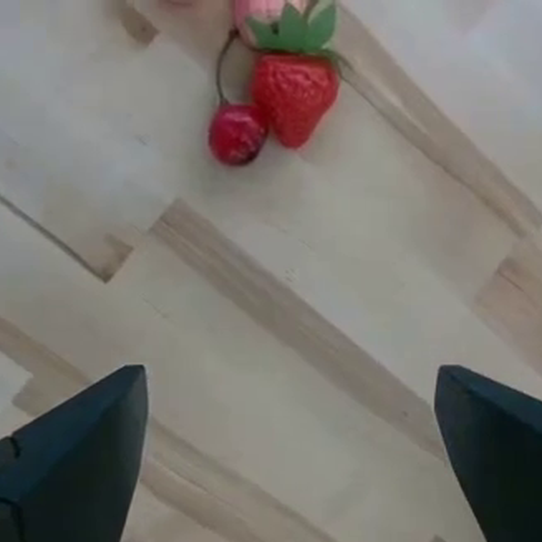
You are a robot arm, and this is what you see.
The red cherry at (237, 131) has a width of 2.1 centimetres.
